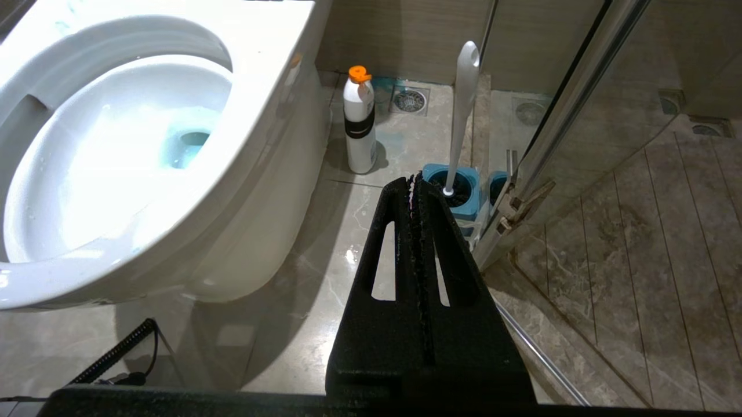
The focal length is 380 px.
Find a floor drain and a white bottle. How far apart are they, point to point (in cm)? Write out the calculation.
Floor drain: at (410, 99), depth ≈ 101.0 cm
White bottle: at (359, 109), depth ≈ 70.9 cm
Gap in the image plane ≈ 16.4 cm
Depth gap = 101.0 − 70.9 = 30.1 cm
Total distance = √(gap in the image plane² + depth gap²) = √(16.4² + 30.1²) = 34.3 cm
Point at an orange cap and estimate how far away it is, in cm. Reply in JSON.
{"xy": [356, 73], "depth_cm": 67.0}
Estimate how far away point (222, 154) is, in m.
0.41
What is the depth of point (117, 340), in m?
0.70
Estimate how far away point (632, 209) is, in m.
0.82
